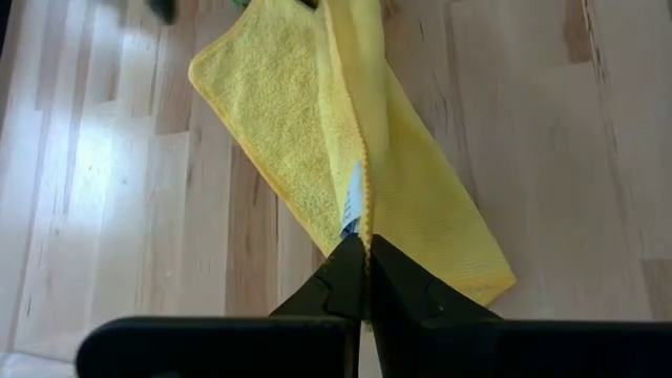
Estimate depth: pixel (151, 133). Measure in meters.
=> 0.303m.
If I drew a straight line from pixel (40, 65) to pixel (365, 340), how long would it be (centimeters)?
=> 44.0cm.
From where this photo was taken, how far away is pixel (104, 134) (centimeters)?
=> 31.9cm.
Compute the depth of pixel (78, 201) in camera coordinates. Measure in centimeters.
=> 31.4cm.
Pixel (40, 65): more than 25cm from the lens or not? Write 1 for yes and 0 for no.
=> 1
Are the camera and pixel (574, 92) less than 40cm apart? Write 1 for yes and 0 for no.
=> 1
